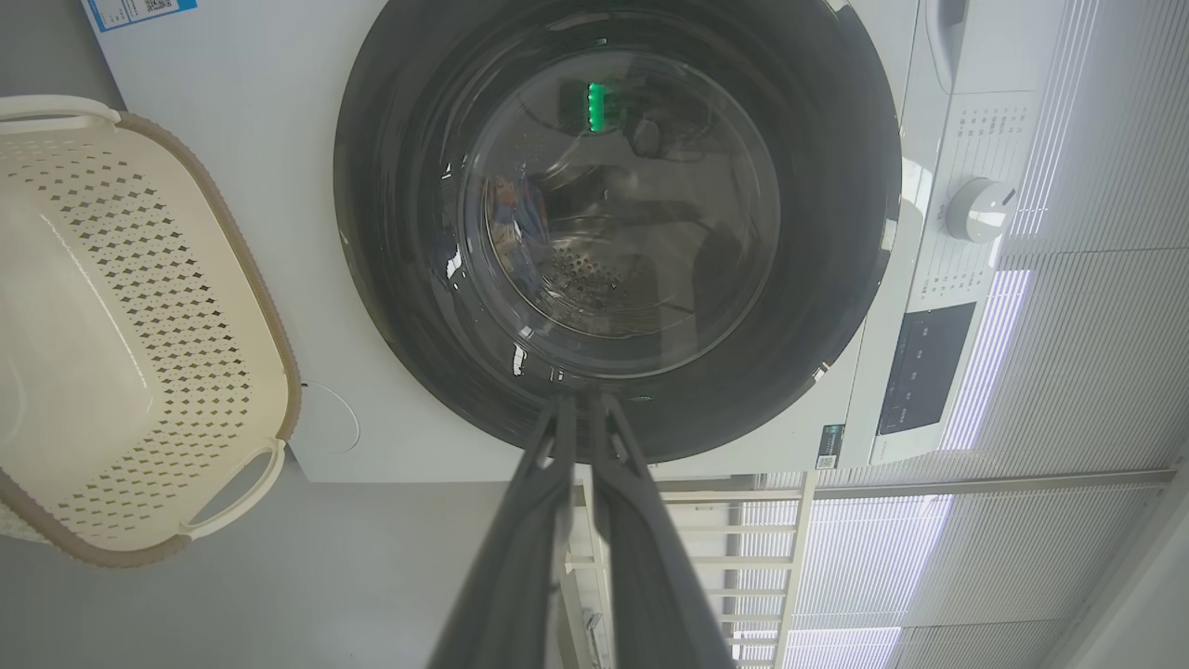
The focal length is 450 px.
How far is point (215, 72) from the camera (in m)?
0.375
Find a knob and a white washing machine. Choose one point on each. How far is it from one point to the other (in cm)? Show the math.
Knob: at (980, 205), depth ~ 37.6 cm
White washing machine: at (563, 196), depth ~ 41.5 cm
Difference across the image ~ 36.0 cm
Depth difference = 41.5 - 37.6 = 3.9 cm
Total distance = sqrt(difference across the image**2 + depth difference**2) = sqrt(36.0**2 + 3.9**2) = 36.2 cm
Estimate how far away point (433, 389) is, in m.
0.449
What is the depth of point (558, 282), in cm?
45.3
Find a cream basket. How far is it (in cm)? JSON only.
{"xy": [150, 388], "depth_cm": 41.0}
